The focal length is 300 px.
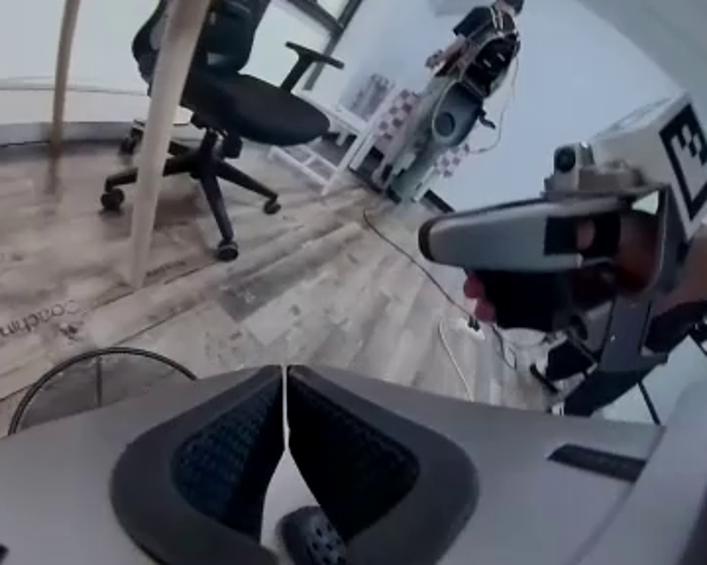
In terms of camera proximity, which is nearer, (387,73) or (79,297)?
(79,297)

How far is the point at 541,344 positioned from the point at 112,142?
9.149 feet

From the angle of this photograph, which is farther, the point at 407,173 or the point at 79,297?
the point at 407,173

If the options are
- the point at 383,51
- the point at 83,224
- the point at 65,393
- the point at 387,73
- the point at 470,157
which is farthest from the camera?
the point at 470,157

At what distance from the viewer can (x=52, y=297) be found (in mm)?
435

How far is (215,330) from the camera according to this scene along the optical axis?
2.237 ft

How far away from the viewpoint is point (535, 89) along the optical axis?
90.24 inches

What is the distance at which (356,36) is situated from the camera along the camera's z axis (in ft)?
5.954

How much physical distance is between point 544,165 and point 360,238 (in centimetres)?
226.7

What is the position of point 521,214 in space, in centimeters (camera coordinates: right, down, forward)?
(8.3, -3.0, 13.8)

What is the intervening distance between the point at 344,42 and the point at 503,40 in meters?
1.177

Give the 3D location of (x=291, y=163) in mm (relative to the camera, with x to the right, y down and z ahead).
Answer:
(-333, -663, 1535)

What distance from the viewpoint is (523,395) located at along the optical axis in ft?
4.656

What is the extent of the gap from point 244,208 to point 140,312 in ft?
2.088

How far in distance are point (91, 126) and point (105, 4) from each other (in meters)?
0.557

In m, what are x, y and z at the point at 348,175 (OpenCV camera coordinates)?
(-0.019, -0.799, 2.137)

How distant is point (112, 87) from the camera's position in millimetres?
884

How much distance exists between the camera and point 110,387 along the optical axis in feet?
1.459

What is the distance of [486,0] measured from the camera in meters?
2.043

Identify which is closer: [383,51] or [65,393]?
[65,393]

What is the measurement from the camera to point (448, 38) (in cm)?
230.6

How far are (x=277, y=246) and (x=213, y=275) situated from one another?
32.7 centimetres

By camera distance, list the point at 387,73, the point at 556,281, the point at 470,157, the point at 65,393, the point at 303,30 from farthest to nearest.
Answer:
1. the point at 470,157
2. the point at 387,73
3. the point at 303,30
4. the point at 65,393
5. the point at 556,281
